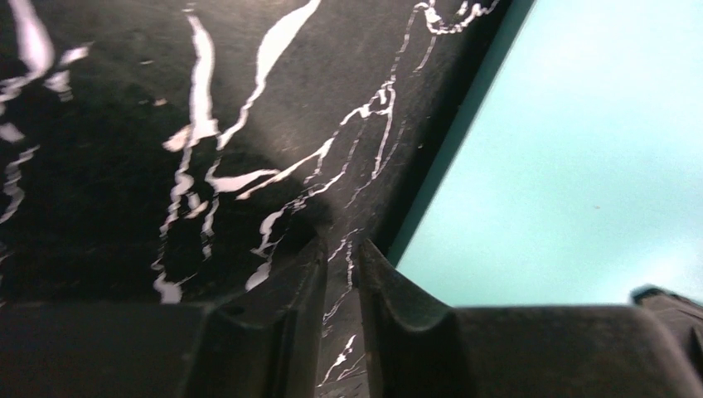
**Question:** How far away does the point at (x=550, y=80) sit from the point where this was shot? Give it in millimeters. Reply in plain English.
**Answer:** Along the camera's viewing axis, the point at (x=550, y=80) is 153 mm out.

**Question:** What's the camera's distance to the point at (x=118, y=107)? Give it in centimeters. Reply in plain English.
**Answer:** From where the picture was taken, the point at (x=118, y=107) is about 7.9 cm away.

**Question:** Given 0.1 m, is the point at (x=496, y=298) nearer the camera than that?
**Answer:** No

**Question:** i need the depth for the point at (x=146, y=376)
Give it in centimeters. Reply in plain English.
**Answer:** The range from the camera to the point at (x=146, y=376) is 3.7 cm.

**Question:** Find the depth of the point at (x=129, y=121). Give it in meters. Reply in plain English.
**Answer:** The camera is separated from the point at (x=129, y=121) by 0.082 m.

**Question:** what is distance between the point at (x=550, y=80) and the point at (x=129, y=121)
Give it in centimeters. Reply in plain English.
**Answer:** Going straight from the point at (x=550, y=80) to the point at (x=129, y=121) covers 15.9 cm.

